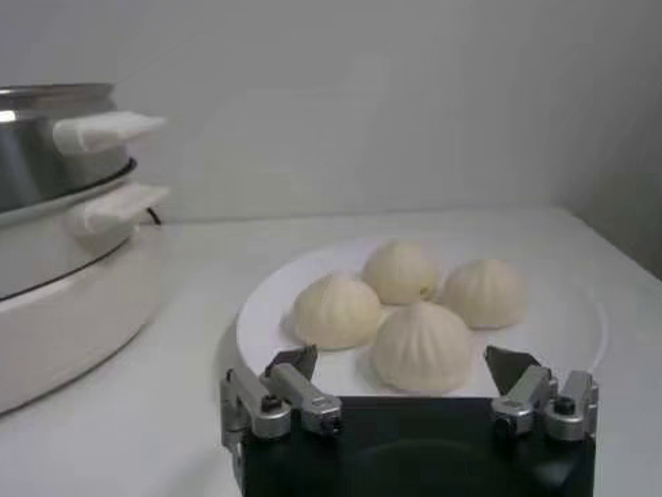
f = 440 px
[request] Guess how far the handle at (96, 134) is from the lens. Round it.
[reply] approx. 33 centimeters
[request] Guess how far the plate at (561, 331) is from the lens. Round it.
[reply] approx. 40 centimeters
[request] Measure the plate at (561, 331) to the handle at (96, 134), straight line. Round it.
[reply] approx. 41 centimeters
